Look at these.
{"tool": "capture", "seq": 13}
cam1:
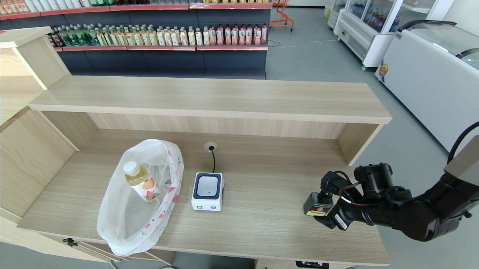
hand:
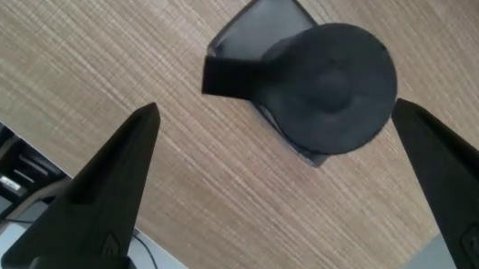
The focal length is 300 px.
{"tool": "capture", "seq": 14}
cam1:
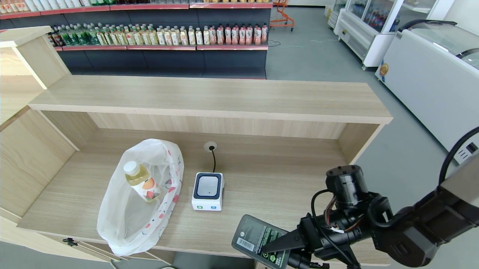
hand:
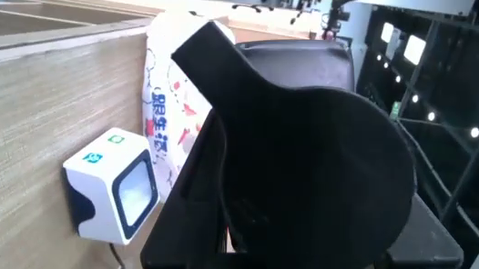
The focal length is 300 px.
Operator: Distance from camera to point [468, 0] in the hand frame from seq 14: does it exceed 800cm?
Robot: nope
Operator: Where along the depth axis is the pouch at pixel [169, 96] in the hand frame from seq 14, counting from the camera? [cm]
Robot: about 44.0cm
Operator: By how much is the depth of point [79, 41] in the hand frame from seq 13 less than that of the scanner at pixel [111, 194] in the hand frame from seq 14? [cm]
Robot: 15.0cm
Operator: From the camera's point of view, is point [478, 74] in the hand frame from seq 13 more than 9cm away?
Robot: yep
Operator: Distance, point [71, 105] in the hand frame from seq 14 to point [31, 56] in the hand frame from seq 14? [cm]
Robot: about 7.1cm
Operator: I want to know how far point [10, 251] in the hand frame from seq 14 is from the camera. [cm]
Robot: about 28.1cm
